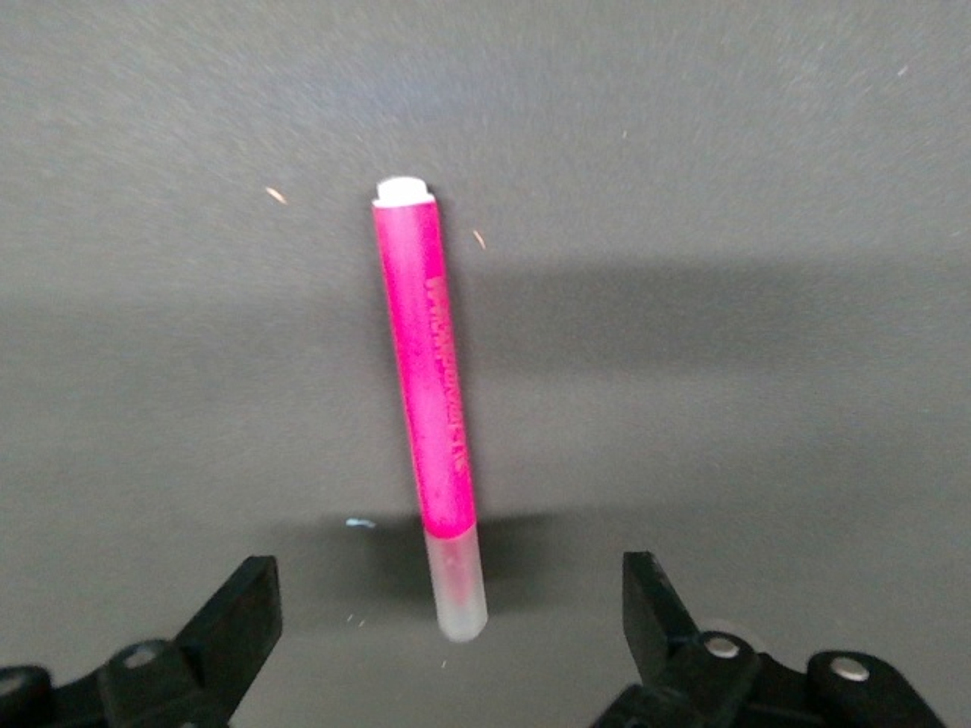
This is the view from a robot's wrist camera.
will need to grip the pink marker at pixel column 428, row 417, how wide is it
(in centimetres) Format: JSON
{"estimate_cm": 1.7}
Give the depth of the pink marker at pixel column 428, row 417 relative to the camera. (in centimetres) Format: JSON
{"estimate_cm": 16.2}
